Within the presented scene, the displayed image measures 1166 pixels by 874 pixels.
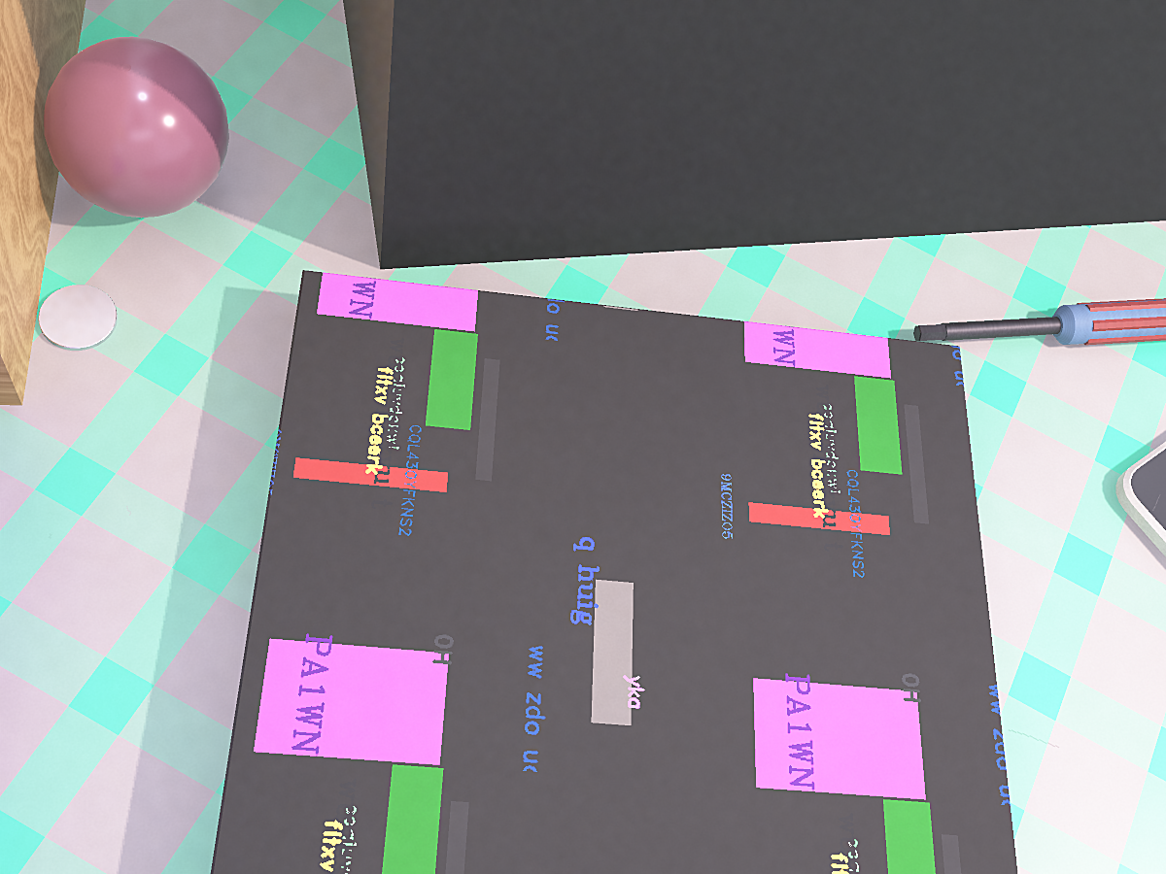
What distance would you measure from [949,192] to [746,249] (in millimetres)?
74

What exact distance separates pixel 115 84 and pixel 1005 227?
1.045ft

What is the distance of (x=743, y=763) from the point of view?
378 mm

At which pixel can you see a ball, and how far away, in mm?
[136, 126], 412 mm

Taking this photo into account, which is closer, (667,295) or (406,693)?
(406,693)

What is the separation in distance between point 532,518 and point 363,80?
0.544ft

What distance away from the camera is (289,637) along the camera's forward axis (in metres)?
0.37

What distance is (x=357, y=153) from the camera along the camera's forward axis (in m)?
0.48

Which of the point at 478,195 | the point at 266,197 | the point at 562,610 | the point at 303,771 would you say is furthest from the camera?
the point at 266,197

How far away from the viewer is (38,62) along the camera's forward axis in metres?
0.43

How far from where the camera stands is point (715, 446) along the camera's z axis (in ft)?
1.39

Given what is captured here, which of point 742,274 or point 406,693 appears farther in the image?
point 742,274

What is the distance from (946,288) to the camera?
0.50 m

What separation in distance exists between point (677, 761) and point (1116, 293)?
263mm

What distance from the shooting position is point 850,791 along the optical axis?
1.246ft

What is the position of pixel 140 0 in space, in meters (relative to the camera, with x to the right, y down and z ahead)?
(-0.162, -0.160, 0.499)

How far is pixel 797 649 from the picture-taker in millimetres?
397

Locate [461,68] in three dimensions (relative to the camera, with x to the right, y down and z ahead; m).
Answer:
(-0.034, -0.103, 0.381)
